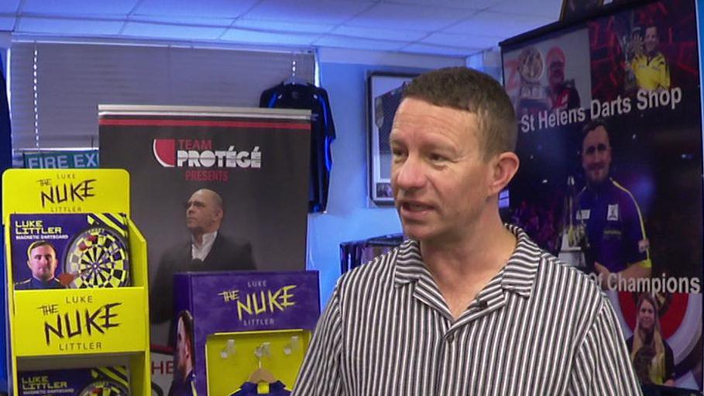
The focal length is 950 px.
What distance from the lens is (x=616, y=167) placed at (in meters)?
2.70

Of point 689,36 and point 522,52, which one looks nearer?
point 689,36

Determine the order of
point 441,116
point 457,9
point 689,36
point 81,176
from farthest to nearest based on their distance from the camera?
point 457,9
point 81,176
point 689,36
point 441,116

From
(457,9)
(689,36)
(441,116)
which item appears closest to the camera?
(441,116)

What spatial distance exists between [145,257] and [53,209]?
37cm

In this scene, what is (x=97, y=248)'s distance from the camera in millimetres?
2918

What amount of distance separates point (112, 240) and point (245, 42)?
600 centimetres

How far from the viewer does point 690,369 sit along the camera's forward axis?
2469mm

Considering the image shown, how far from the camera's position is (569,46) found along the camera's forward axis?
9.45 ft

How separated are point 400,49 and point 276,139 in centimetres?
603

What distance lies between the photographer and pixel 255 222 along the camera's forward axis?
333cm

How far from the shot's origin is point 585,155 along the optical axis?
9.16ft

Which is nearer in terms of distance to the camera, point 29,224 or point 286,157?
point 29,224

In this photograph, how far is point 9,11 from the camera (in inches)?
287

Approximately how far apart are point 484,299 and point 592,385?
22cm

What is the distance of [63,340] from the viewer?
2.77 metres

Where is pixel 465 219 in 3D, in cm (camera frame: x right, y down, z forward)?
(19, 4, 155)

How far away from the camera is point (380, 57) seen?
9.34 m

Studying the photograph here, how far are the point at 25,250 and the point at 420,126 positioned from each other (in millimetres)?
1723

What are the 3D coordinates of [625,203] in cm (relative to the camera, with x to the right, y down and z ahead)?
(77, 2, 266)

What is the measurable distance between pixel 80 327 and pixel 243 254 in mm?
701

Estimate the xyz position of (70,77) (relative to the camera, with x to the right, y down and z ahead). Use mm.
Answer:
(-2474, -1060, 8305)

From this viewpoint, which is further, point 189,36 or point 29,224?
point 189,36
